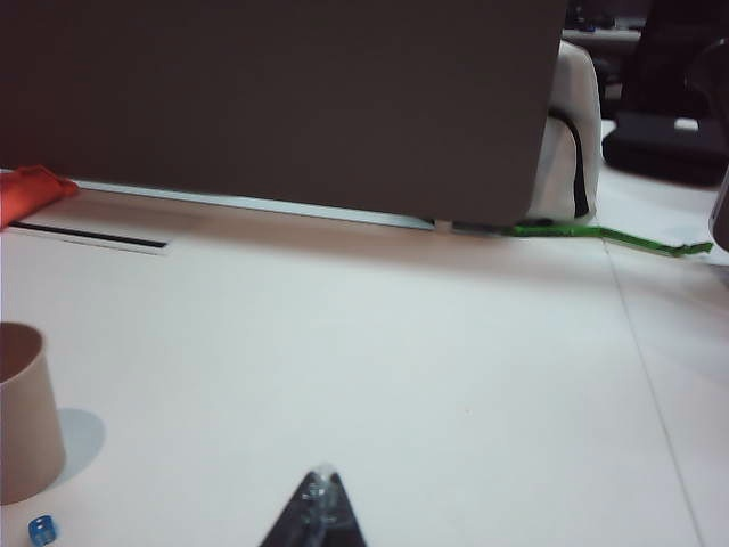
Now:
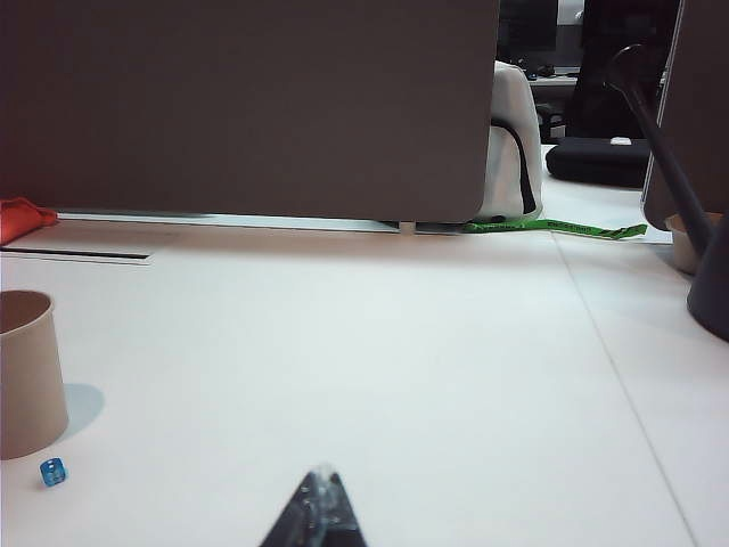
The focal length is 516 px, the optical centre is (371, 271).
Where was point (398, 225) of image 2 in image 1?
[433, 222]
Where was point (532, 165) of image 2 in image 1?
[589, 164]
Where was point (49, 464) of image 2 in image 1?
[38, 523]
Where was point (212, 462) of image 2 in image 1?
[211, 531]
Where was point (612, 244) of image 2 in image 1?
[671, 263]
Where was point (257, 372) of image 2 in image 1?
[269, 409]
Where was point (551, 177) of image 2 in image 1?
[606, 165]
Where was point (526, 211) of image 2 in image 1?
[577, 214]
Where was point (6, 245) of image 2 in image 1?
[22, 220]
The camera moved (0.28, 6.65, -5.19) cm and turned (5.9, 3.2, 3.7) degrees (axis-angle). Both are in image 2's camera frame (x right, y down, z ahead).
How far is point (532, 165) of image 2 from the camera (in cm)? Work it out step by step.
Same point in image 1: (589, 164)
Lens distortion: small
With the camera's turn undone = (589, 164) rotated by (-5.9, -3.2, -3.7) degrees = (547, 208)
Parallax in y = 208 - 165 = 43 px
Pixels from centre = 208 - 271 = -63 px
Depth = (focal length * move down - pixels from centre * move ahead) / parallax = (516 * 6.65 - (-63) * (-5.19)) / 43 = (3431.4 - 326.97) / 43 = 3104.43 / 43 = 72.2 cm
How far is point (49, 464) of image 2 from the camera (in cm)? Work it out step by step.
Same point in image 1: (38, 523)
Lens distortion: small
With the camera's turn undone = (38, 523) rotated by (-5.9, -3.2, -3.7) degrees = (-6, 629)
Parallax in y = 629 - 464 = 165 px
Pixels from centre = 629 - 271 = 358 px
Depth = (focal length * move down - pixels from centre * move ahead) / parallax = (516 * 6.65 - 358 * (-5.19)) / 165 = (3431.4 - (-1858.02)) / 165 = 5289.42 / 165 = 32.1 cm
